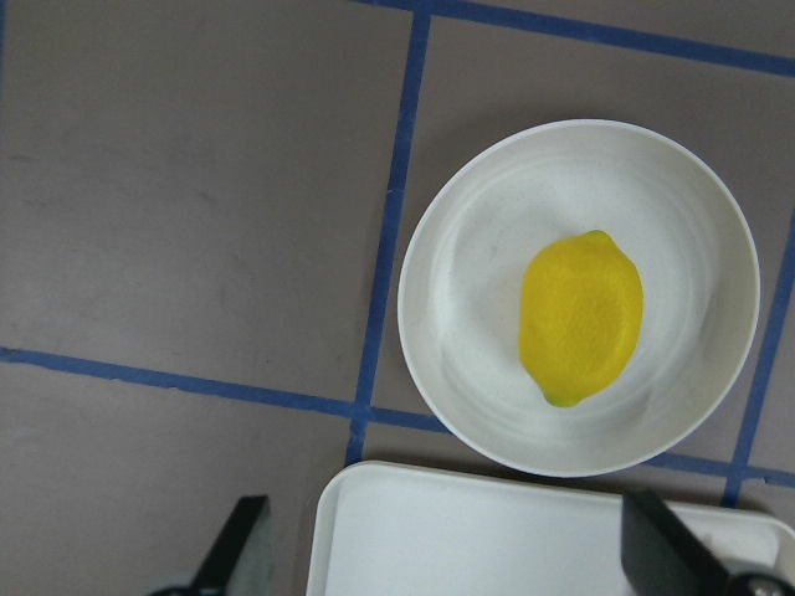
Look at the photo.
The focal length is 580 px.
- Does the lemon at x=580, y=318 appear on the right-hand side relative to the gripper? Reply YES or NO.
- YES
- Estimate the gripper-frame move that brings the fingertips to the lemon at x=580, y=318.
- right 7.6 cm, then up 3.4 cm, then forward 12.7 cm
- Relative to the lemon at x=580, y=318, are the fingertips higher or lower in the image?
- lower
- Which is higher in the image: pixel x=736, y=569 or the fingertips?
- the fingertips
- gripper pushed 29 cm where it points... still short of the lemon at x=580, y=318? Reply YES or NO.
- NO
